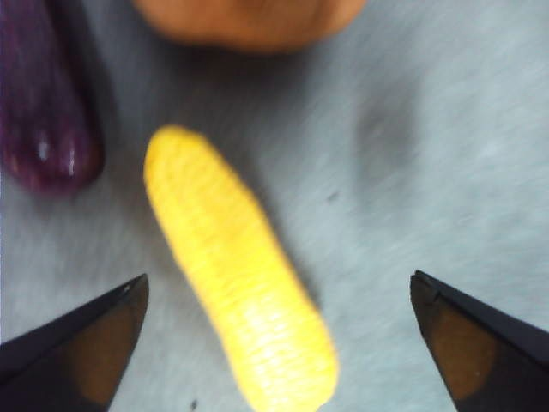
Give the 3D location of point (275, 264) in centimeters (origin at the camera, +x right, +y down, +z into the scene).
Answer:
(-0.2, 2.3, 15.3)

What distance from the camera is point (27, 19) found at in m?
0.131

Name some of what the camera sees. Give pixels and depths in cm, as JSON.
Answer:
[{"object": "eggplant", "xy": [43, 130], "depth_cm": 13.1}]

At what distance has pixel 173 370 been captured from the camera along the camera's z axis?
18.3 cm

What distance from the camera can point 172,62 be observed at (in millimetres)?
175

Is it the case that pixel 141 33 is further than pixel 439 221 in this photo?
No

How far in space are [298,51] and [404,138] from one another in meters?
0.070

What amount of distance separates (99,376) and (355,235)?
0.439ft

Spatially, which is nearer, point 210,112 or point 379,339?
point 210,112

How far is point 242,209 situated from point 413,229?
0.339 feet

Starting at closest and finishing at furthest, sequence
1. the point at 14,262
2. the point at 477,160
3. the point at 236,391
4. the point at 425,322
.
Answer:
the point at 425,322 < the point at 14,262 < the point at 236,391 < the point at 477,160

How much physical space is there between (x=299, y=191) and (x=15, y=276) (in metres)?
0.130

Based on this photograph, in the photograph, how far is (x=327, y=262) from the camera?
197mm

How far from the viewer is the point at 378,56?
0.652ft

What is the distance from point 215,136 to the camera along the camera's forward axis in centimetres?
18.1

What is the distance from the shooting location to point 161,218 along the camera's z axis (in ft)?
0.498

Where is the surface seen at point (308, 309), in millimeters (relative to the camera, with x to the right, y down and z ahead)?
(11, 42, 159)

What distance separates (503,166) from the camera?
218 mm
